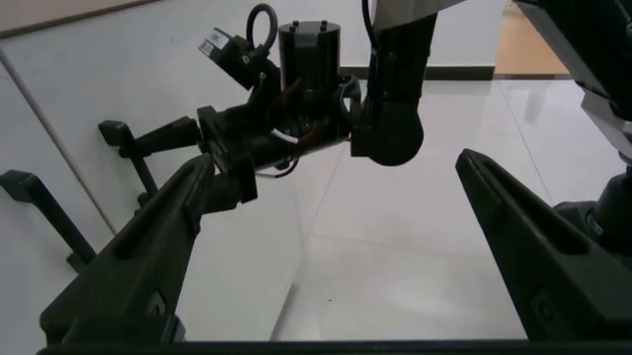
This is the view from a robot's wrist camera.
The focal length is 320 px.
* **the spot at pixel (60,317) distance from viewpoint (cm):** 7
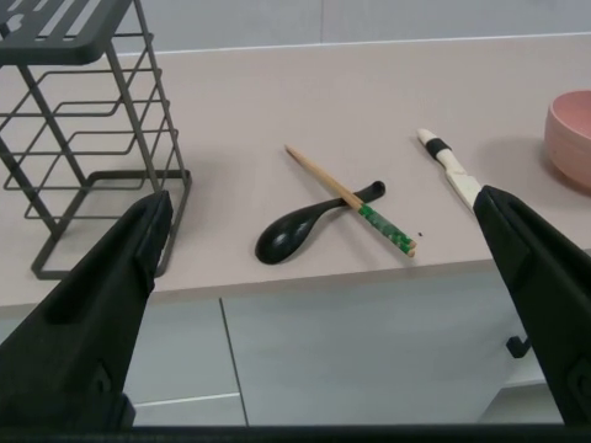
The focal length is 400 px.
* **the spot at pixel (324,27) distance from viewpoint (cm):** 78
